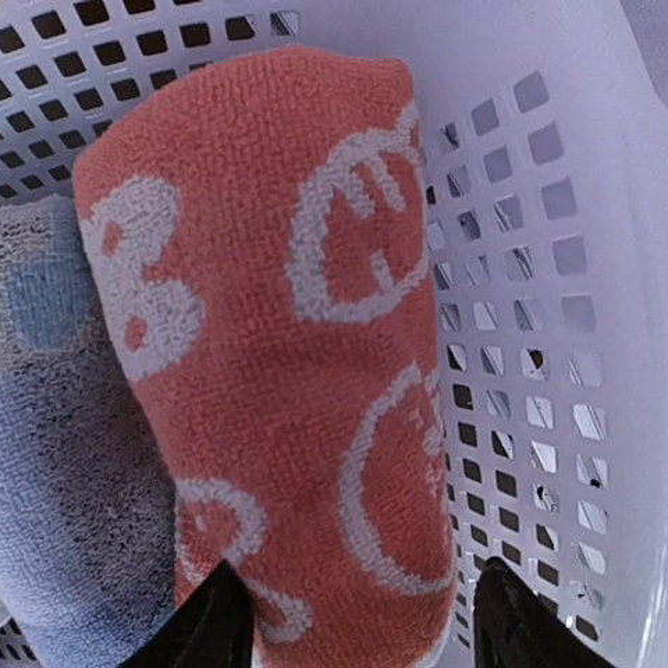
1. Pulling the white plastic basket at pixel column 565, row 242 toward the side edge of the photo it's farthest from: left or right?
Left.
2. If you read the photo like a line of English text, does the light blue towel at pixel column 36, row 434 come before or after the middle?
Before.
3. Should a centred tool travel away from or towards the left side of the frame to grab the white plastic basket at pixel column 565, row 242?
Away from.
